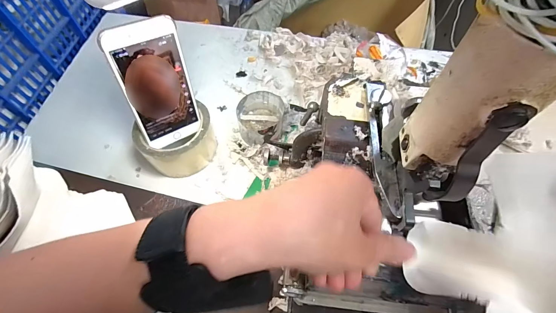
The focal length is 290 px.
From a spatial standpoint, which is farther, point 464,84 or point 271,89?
point 271,89

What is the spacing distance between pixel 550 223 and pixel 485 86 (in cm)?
12.4

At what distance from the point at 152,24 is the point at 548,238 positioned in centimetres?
38.1

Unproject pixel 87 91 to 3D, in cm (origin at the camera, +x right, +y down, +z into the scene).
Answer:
(-35.3, -12.1, 52.9)

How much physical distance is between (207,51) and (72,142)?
0.971 feet

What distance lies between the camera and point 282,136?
43.7cm

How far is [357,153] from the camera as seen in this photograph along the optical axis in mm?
278

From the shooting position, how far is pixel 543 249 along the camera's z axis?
19.1 cm

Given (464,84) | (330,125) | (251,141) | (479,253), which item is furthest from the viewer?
(251,141)

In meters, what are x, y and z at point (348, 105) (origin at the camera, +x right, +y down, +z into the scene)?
(0.074, -0.054, 0.303)

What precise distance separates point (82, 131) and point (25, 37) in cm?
16.6

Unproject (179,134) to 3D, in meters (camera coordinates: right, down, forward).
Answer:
(-0.136, -0.031, 0.395)

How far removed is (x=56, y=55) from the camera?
1.661ft

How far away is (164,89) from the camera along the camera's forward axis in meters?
0.347

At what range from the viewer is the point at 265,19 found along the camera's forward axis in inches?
31.69

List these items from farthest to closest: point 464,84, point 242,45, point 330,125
point 242,45 > point 330,125 > point 464,84

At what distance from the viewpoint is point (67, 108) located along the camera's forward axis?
0.501 metres

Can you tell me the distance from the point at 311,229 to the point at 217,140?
31.6 cm

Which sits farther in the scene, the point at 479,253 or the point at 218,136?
the point at 218,136

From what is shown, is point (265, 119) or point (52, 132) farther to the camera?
point (52, 132)

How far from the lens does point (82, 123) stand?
0.530 meters

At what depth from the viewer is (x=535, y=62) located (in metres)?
0.113
